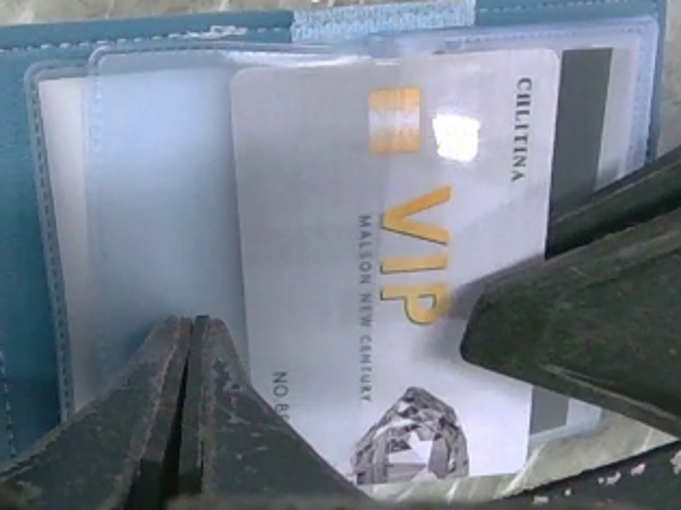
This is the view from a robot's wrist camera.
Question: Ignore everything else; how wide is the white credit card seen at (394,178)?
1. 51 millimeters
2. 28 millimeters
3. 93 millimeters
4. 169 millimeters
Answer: 1

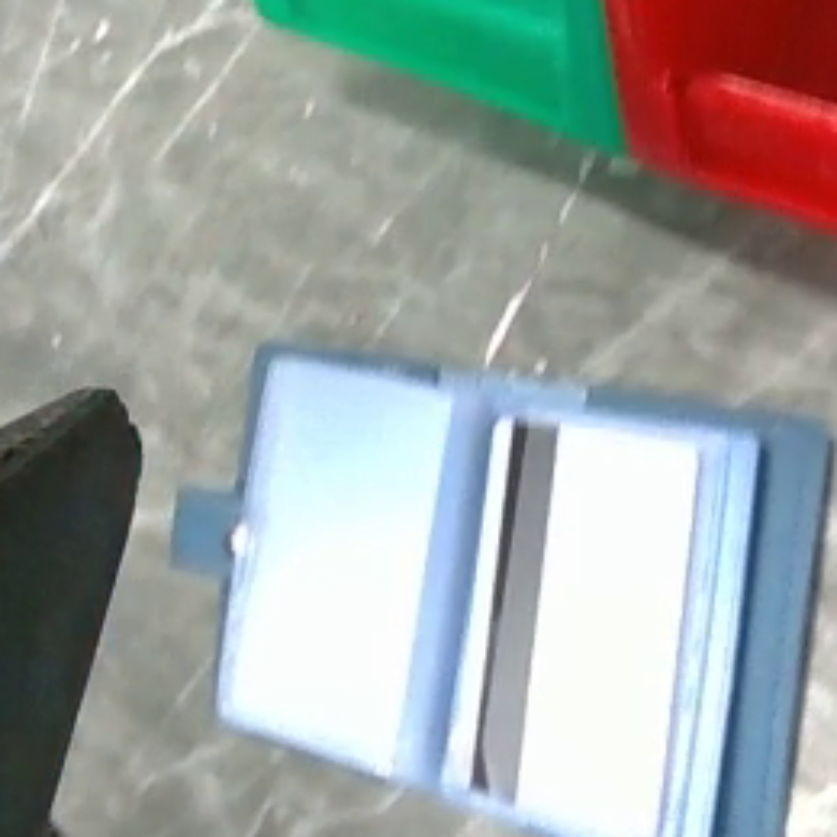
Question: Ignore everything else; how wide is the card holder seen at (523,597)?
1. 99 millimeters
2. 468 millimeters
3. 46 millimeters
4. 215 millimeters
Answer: 1

